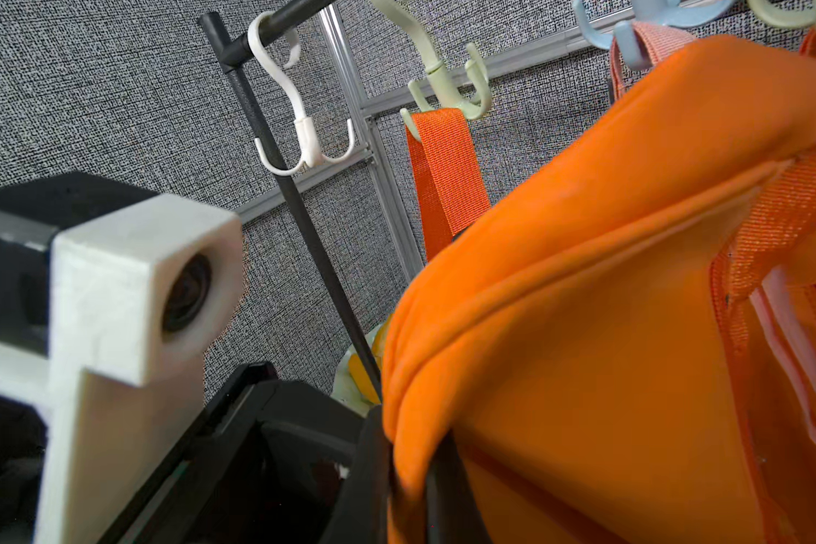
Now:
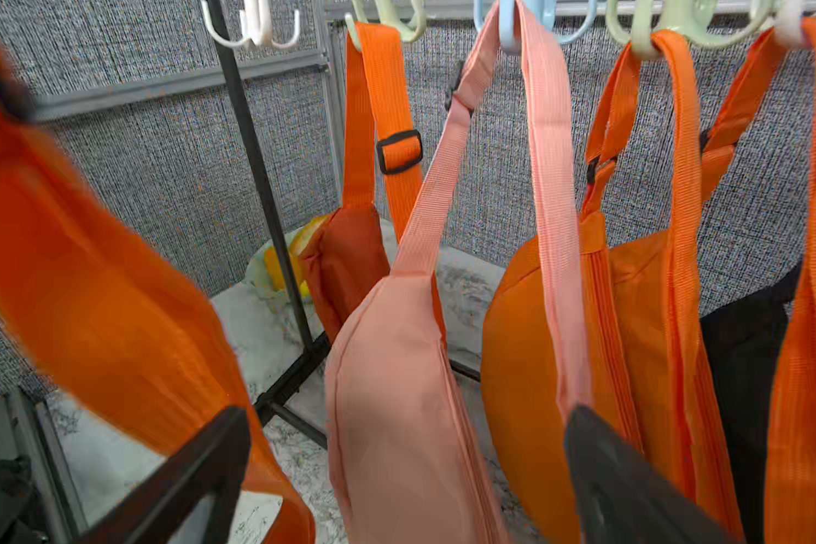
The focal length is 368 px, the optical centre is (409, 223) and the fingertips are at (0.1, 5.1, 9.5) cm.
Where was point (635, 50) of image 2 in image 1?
out of view
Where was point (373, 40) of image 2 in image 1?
[433, 126]
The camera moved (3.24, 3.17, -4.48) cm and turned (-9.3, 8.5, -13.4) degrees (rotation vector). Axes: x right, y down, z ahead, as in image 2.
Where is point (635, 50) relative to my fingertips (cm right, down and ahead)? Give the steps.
Match in image 1: out of view, so can't triangulate
Estimated depth ≈ 19.6 cm
Right of the camera ≈ 12.1 cm
Down from the camera ≈ -8.6 cm
Offset = (right, down, depth) - fingertips = (12.1, -8.6, 19.6) - (0.1, 5.1, 9.5) = (12.0, -13.7, 10.1) cm
Would closing now pinch that exact spot? no
